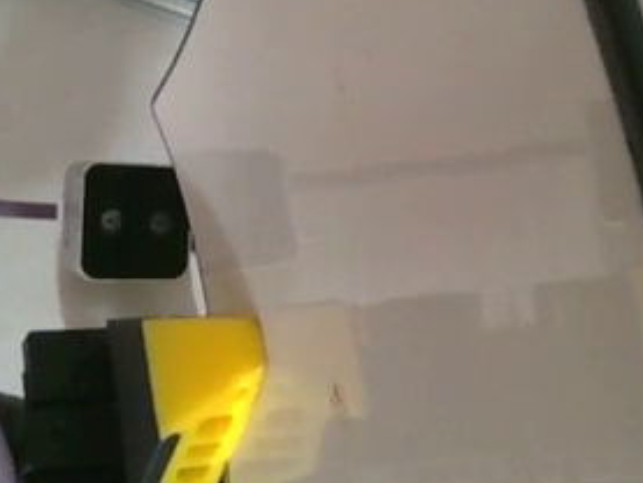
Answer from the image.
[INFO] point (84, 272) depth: 12.4 inches
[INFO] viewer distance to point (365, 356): 7.1 inches
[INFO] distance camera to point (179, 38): 31.0 inches
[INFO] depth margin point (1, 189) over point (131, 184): 15.7 inches
